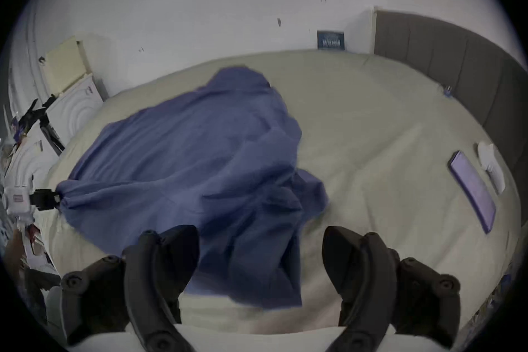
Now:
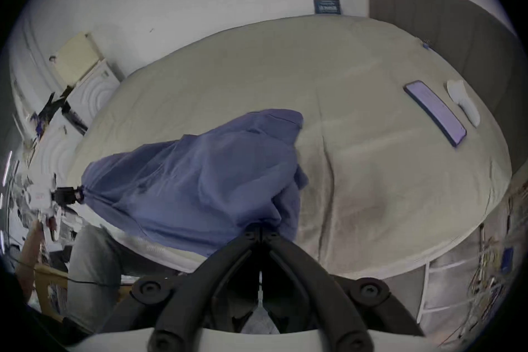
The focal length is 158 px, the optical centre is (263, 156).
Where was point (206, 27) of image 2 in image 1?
[199, 54]
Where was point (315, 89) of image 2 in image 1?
[363, 189]
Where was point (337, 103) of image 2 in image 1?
[396, 219]
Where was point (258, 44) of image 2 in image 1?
hidden
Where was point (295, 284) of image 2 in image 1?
on the gripper
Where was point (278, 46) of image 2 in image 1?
[288, 90]
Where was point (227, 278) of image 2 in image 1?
on the gripper
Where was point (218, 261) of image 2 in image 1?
on the gripper
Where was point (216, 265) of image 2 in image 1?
on the gripper
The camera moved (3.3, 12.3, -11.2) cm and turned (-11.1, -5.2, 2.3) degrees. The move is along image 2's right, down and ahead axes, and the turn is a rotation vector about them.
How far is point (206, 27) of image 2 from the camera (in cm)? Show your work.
Match in image 1: (199, 54)
Lens distortion: too large to triangulate
Estimated depth ≈ 82.9 cm
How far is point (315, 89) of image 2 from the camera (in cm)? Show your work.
Match in image 1: (363, 189)
Lens distortion: too large to triangulate
Estimated depth ≈ 25.6 cm
